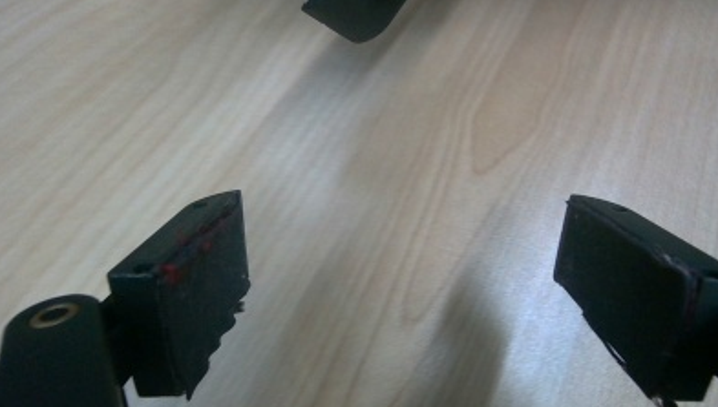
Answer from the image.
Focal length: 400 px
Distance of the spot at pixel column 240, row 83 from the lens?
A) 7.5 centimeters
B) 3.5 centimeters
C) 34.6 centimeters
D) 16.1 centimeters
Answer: D
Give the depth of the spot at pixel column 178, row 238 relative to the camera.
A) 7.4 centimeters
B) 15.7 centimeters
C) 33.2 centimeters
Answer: A
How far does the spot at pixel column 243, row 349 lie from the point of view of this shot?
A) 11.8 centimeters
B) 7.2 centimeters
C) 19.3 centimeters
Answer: A
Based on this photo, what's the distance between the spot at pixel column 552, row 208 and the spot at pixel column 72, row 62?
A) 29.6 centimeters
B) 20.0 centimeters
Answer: B
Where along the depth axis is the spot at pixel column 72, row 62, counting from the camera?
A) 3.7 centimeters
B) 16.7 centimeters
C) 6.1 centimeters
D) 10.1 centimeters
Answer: B
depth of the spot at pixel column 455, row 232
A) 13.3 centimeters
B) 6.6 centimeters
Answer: A
